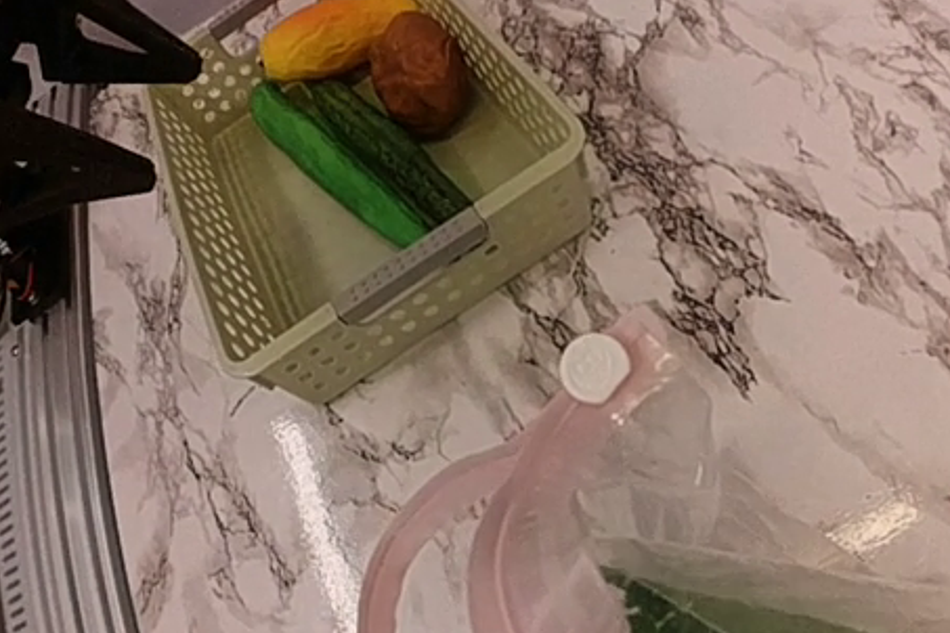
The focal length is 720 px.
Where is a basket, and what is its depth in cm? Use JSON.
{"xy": [328, 311], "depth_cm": 32.9}
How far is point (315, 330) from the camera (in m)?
0.33
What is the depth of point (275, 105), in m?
0.48
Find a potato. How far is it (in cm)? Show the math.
Location: (420, 78)
Endpoints: (386, 109), (455, 40)
Size in the image = √((455 − 386)² + (109 − 40)²) = 98 px
Physical size ≈ 6.1 cm
Depth = focal length × physical size / size in the image = 720 × 6.1 / 98 = 44.8 cm
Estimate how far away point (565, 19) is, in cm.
47.9
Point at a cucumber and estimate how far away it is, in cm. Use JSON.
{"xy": [309, 141], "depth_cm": 45.5}
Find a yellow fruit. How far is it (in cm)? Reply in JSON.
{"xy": [328, 38], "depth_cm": 45.8}
